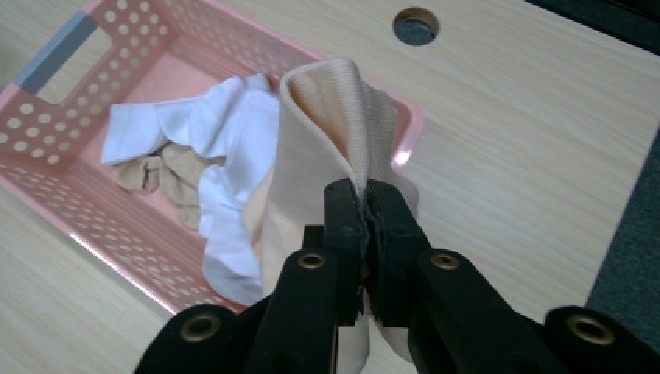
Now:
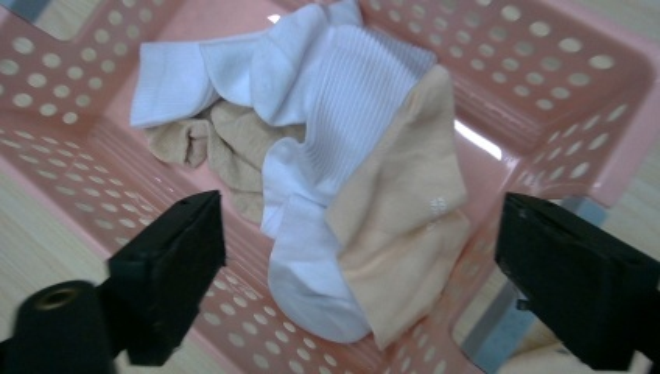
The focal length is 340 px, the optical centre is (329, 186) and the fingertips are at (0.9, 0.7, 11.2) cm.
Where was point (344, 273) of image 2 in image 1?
[256, 257]
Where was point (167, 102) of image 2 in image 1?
[129, 145]
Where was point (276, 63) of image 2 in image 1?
[206, 116]
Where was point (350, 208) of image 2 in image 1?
[255, 208]
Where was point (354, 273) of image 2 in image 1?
[262, 257]
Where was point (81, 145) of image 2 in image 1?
[61, 180]
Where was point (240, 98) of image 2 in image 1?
[182, 141]
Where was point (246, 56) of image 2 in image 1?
[187, 112]
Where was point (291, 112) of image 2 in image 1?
[218, 149]
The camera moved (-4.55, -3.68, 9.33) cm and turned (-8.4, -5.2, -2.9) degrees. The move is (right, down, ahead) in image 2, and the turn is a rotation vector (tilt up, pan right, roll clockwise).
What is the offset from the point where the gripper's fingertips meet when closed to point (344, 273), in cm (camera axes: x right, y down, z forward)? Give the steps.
Match in image 1: (256, 257)
Lens distortion: small
Without the rotation = (256, 257) rotated by (8.4, 5.2, 2.9) degrees = (287, 203)
Shift in y = 203 - 273 = -70 px
Pixels from centre = 203 - 186 = 17 px
Depth = (focal length * move down - pixels from centre * move ahead) / shift = (340 * (-3.68) - 17 * 9.33) / (-70) = (-1251.2 - 158.61) / (-70) = -1409.81 / (-70) = 20.1 cm
Right of the camera = (x - centre x) * depth / focal length = (344 - 329) * 20.1 / 340 = 0.9 cm
Down from the camera = (y - centre y) * depth / focal length = (273 - 186) * 20.1 / 340 = 5.1 cm
From the fingertips = (right, down, depth) - fingertips = (0.9, 5.1, 20.1) - (0.9, 0.7, 11.2) = (0.0, 4.4, 8.9) cm
Between the fingers? no
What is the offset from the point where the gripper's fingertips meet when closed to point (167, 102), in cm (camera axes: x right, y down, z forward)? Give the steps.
Match in image 1: (129, 145)
Lens distortion: small
Without the rotation = (129, 145) rotated by (8.4, 5.2, 2.9) degrees = (167, 87)
Shift in y = 87 - 102 = -15 px
Pixels from centre = 87 - 186 = -99 px
Depth = (focal length * move down - pixels from centre * move ahead) / shift = (340 * (-3.68) - (-99) * 9.33) / (-15) = (-1251.2 - (-923.67)) / (-15) = -327.53 / (-15) = 21.8 cm
Right of the camera = (x - centre x) * depth / focal length = (167 - 329) * 21.8 / 340 = -10.4 cm
Down from the camera = (y - centre y) * depth / focal length = (102 - 186) * 21.8 / 340 = -5.4 cm
From the fingertips = (right, down, depth) - fingertips = (-10.4, -5.4, 21.8) - (0.9, 0.7, 11.2) = (-11.3, -6.1, 10.6) cm
Between the fingers? no
